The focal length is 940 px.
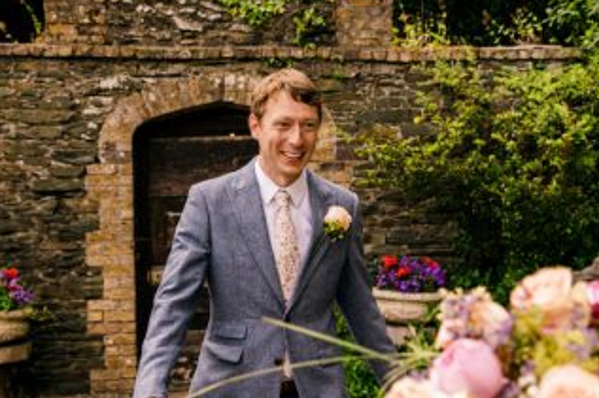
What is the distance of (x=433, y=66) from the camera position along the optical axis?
819 centimetres

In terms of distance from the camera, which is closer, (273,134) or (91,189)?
(273,134)

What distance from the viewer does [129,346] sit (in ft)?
26.6

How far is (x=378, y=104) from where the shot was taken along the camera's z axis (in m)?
8.23

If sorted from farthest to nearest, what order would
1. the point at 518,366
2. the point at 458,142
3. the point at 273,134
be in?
the point at 458,142 > the point at 273,134 > the point at 518,366

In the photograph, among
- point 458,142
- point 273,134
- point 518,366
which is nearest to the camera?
point 518,366

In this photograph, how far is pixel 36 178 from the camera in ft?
26.2

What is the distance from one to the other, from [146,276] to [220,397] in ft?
18.0

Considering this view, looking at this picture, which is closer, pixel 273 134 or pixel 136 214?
pixel 273 134

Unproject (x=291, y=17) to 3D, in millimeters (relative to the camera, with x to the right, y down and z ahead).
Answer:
(-64, -1578, 8251)

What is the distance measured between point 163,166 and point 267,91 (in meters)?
5.50

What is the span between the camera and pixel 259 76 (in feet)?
26.4

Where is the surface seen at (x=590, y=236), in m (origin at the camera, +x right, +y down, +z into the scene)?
(2.47, 0.32, 7.91)

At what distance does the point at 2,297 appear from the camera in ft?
25.3

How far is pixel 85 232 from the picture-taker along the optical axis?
26.4ft

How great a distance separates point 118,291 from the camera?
8.06 meters

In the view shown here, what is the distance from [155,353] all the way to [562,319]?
1.61 m

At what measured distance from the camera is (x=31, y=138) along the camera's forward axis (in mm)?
7993

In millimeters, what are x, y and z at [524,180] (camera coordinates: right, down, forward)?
(1805, -151, 7504)

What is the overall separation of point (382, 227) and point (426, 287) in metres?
0.73

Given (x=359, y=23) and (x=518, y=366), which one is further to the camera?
(x=359, y=23)

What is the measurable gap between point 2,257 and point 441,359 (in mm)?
7240

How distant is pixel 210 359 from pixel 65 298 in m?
5.44
